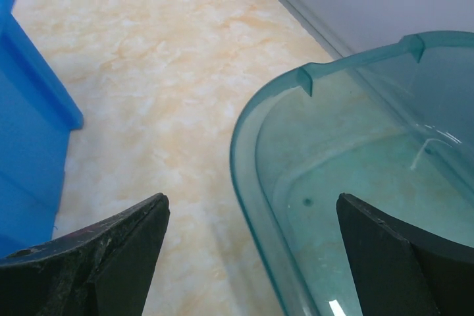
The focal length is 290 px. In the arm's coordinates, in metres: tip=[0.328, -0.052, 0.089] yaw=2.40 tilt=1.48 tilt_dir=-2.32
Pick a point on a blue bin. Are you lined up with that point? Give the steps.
Blue bin: pixel (32, 114)
Going straight down, the gripper lands at: (254, 199)
Offset right in the image: about -0.163 m
Offset up in the image: about 0.076 m
Image right, in the arm's axes = (cos(yaw), sin(yaw)) = (cos(2.40), sin(2.40)) = (-0.737, 0.675)
Image up, in the arm's axes = (-sin(yaw), cos(yaw)) = (-0.675, -0.737)
Move = offset right * image right + offset up * image up = -0.163 * (-0.737, 0.675) + 0.076 * (-0.675, -0.737) = (0.069, -0.166) m
Goal = tip + move = (0.328, -0.052) + (0.069, -0.166) = (0.397, -0.218) m
Length of the move = sqrt(0.069^2 + (-0.166)^2) = 0.180 m
Lined up (within 0.02 m)? 0.180 >= 0.02, so no
